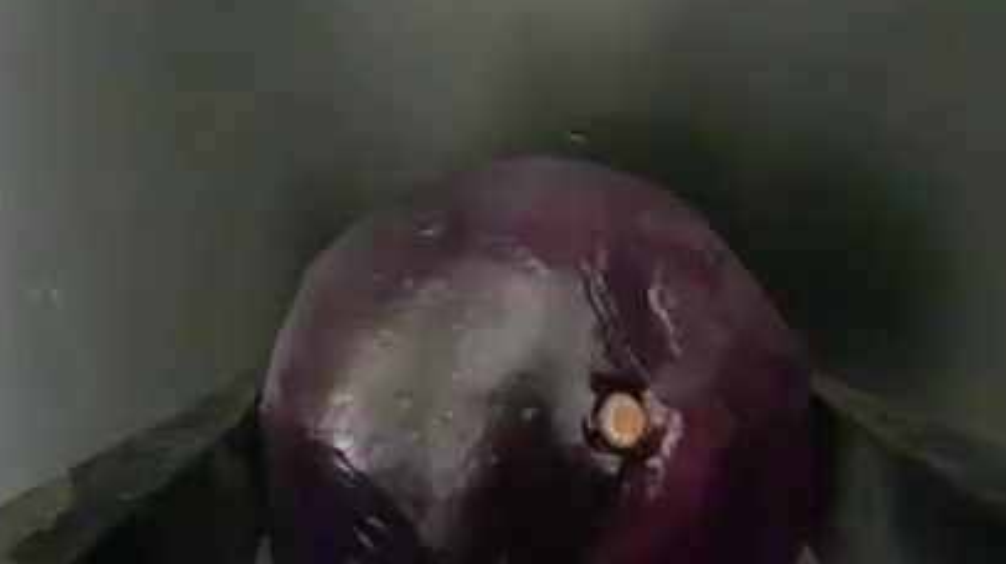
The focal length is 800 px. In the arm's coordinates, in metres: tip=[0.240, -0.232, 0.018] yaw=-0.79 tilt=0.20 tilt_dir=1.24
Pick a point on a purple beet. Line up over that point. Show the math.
Purple beet: at (537, 406)
Spot straight below the gripper: (533, 407)
Offset right in the image ≈ 0.001 m
Offset up in the image ≈ 0.011 m
Image right, in the arm's axes = (cos(yaw), sin(yaw)) = (cos(-0.79), sin(-0.79)) = (0.704, -0.710)
Image up, in the arm's axes = (-sin(yaw), cos(yaw)) = (0.710, 0.704)
Move = offset right * image right + offset up * image up = 0.001 * (0.704, -0.710) + 0.011 * (0.710, 0.704) = (0.009, 0.007) m
Goal = tip + move = (0.240, -0.232) + (0.009, 0.007) = (0.249, -0.225) m
Distance to move = sqrt(0.009^2 + 0.007^2) = 0.011 m
Lined up already (within 0.02 m)? 0.011 < 0.02, so yes
